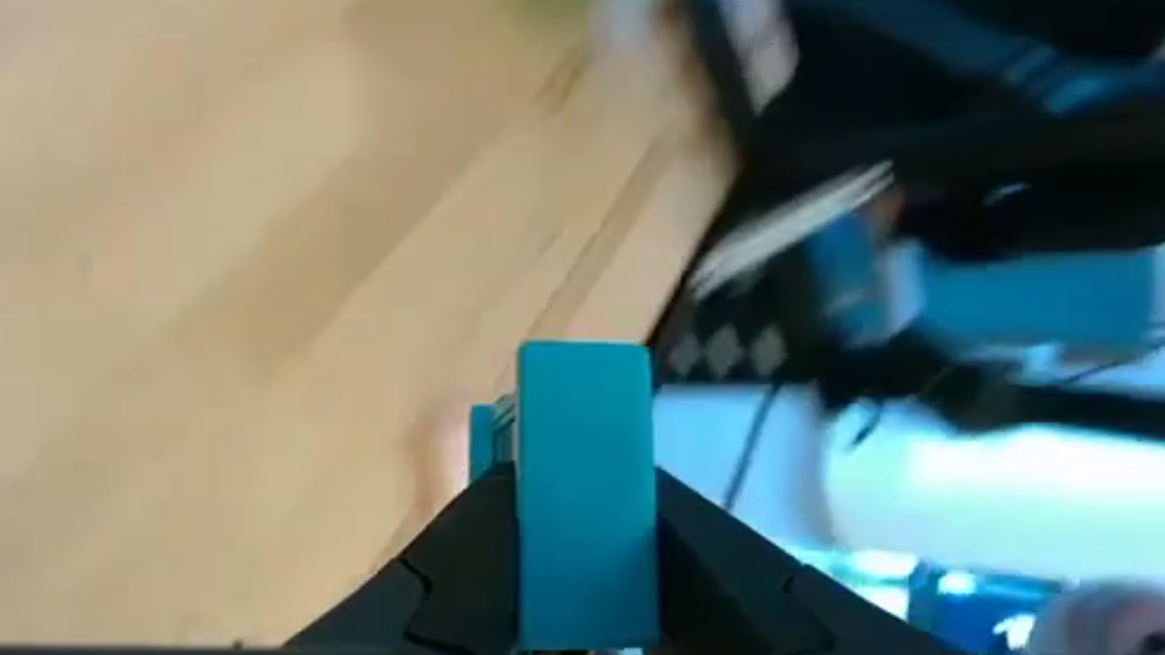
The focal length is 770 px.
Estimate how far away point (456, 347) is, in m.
0.393
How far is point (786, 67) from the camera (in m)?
0.661
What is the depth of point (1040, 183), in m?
0.548
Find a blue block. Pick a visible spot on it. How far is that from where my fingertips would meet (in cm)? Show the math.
Where the fingertips would meet: pixel (569, 498), depth ≈ 11.0 cm
Blue block: pixel (589, 506), depth ≈ 8.7 cm
Ahead = object depth - fingertip depth = 8.7 - 11.0 = -2.3 cm
Right of the fingertips ≈ 0.0 cm
Down from the fingertips ≈ -0.3 cm
Distance = sqrt(ahead^2 + right^2 + down^2) = sqrt((-2.3)^2 + 0.0^2 + (-0.3)^2) = 2.3 cm
